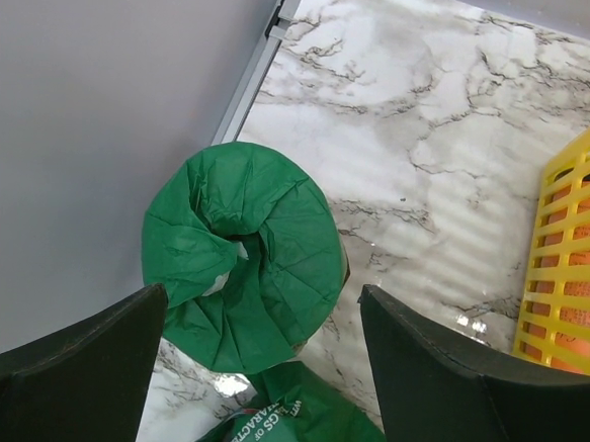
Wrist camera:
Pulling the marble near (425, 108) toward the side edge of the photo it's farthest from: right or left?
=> left
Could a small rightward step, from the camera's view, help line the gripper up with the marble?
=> yes
